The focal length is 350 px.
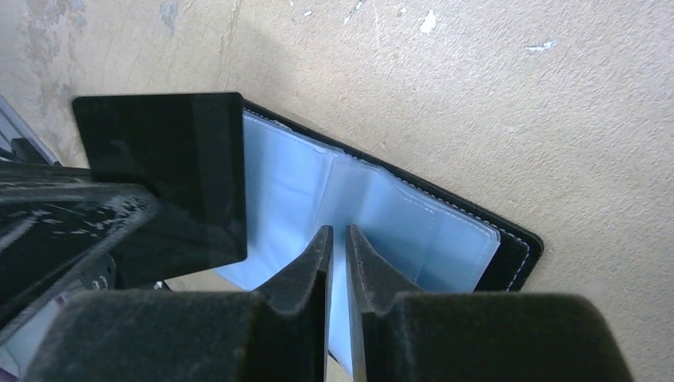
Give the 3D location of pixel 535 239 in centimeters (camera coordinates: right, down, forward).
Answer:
(6.4, 1.4, 11.4)

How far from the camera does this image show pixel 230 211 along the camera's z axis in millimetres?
151

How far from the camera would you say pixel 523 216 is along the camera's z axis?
0.380 feet

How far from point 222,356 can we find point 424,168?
0.366ft

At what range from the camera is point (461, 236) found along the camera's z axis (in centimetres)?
12.0

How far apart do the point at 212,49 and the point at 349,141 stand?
0.093m

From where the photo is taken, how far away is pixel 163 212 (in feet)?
0.449

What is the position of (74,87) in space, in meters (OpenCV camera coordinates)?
(-0.214, -0.087, 0.271)

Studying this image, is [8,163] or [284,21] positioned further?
[284,21]

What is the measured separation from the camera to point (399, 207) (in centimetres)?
13.2

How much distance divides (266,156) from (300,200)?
26mm

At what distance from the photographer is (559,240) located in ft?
0.365

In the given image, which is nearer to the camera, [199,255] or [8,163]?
[8,163]

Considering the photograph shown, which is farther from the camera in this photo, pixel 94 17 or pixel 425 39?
pixel 94 17

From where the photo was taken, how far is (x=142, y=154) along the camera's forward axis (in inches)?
4.80

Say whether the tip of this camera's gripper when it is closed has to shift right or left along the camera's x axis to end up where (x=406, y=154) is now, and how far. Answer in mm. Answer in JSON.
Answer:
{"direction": "right", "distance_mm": 26}

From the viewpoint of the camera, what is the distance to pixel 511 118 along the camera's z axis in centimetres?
11.1

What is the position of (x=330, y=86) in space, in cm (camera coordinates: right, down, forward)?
(-0.6, -4.6, 14.5)

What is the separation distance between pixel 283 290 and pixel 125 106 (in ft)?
0.274

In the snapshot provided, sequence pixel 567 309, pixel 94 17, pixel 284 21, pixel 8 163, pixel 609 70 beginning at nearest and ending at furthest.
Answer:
pixel 567 309 → pixel 609 70 → pixel 8 163 → pixel 284 21 → pixel 94 17

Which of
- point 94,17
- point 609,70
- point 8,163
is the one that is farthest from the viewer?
point 94,17

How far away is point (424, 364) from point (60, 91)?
1.208ft

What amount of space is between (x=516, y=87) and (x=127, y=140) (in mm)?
130

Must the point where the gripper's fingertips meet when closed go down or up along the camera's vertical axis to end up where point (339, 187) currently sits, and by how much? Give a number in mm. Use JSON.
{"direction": "up", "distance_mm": 19}

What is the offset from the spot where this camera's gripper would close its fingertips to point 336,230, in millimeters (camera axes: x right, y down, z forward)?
(-1, -1, -1)

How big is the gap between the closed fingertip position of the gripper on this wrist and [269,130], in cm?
5.6

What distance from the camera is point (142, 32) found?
0.206 m
